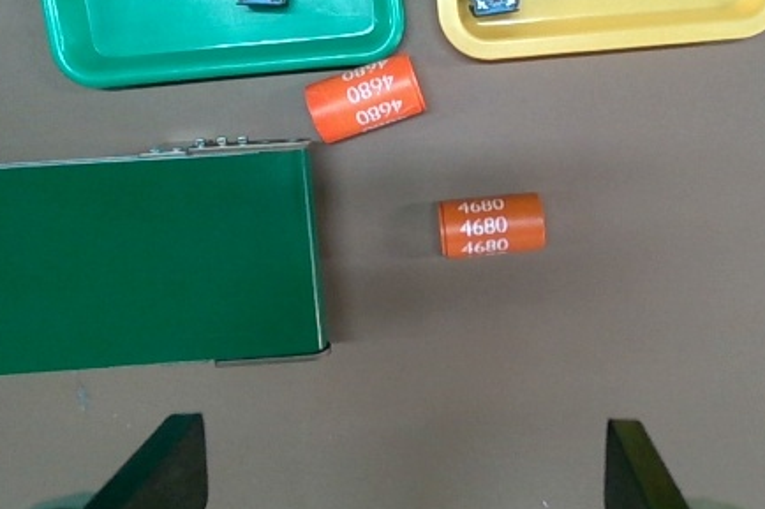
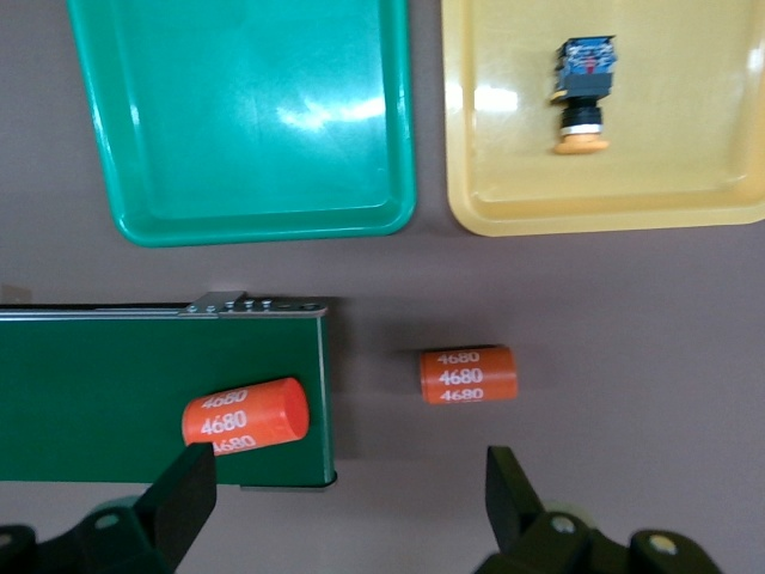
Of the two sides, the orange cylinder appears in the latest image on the left.
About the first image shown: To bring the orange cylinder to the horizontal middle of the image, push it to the left.
